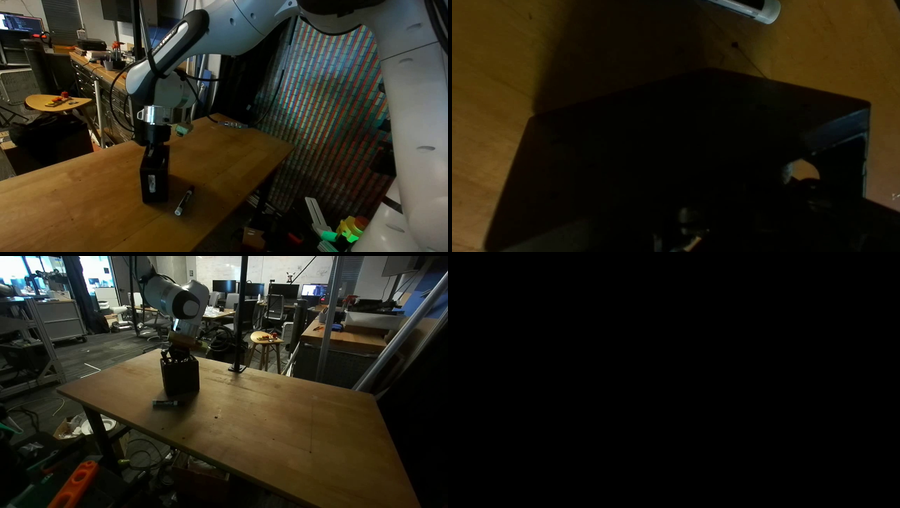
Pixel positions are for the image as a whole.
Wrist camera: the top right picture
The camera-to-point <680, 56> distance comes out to 0.21m.
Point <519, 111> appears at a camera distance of 0.19m.
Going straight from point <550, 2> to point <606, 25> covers 0.04m.
